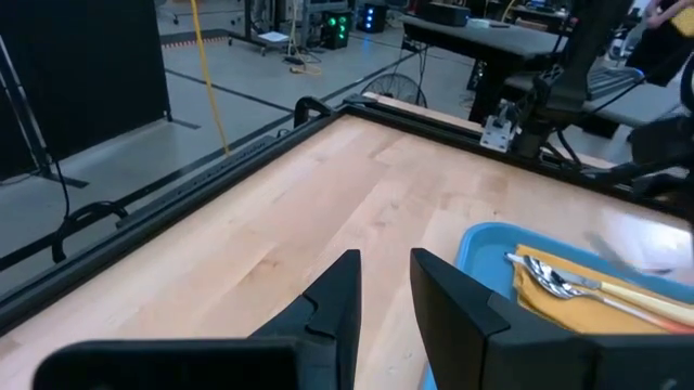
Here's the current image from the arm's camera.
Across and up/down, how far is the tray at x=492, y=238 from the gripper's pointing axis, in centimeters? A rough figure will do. 17 centimeters right, 15 centimeters down
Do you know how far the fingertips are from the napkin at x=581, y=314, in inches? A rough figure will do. 14 inches
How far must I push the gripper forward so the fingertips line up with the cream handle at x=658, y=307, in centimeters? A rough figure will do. 22 centimeters
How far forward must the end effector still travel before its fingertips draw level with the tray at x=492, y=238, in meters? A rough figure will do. 0.31 meters
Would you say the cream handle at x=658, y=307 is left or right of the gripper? right
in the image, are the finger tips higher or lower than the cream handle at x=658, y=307 higher
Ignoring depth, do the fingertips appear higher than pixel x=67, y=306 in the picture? yes
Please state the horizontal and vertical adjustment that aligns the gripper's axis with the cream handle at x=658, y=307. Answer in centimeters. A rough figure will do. 32 centimeters right, 18 centimeters down
